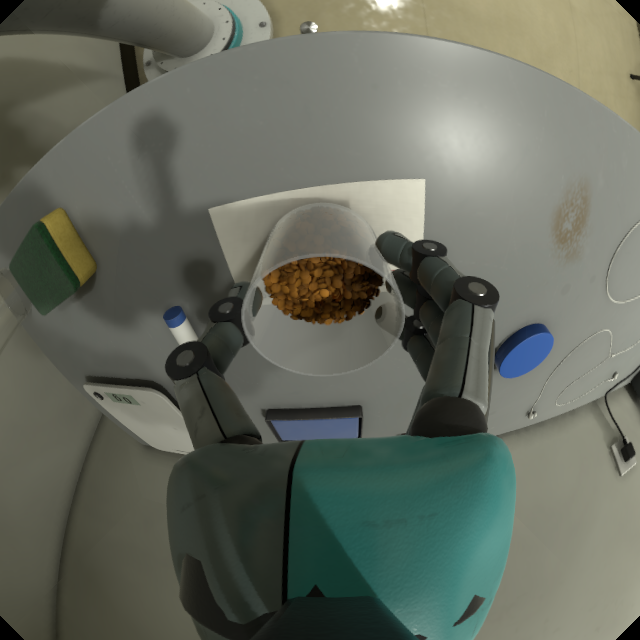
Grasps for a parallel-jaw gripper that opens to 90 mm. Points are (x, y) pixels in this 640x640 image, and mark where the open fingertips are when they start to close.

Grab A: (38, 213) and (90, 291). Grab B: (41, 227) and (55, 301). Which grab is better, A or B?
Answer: A

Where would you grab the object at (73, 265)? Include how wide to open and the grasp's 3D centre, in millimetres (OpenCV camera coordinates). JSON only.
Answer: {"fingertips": [[31, 222], [79, 297]], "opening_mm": 86, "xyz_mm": [-231, -51, 139]}

